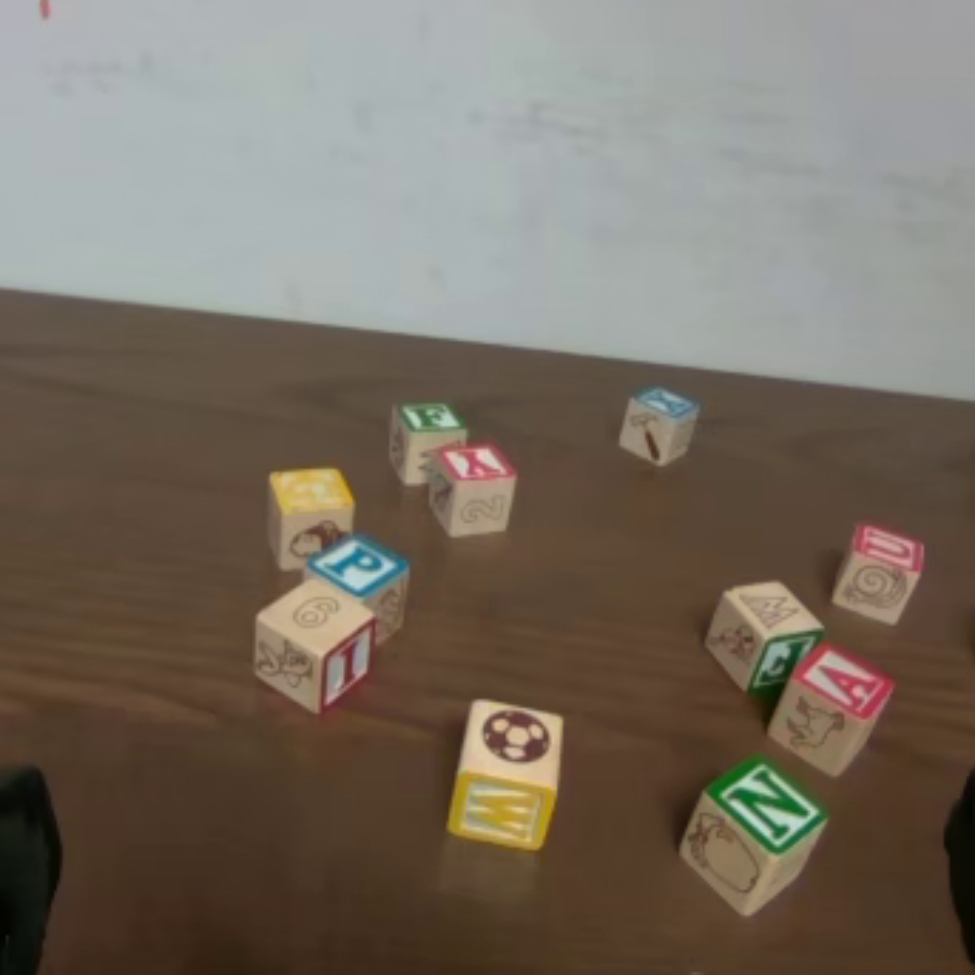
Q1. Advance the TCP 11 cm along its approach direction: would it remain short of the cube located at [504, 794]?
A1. Yes

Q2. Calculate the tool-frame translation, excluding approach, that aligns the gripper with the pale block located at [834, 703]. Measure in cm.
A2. Right by 11.9 cm; down by 13.6 cm

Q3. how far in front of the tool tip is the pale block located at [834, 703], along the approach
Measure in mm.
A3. About 186 mm

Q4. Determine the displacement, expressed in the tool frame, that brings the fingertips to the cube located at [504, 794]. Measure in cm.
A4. Right by 0.4 cm; down by 12.9 cm; forward by 13.6 cm

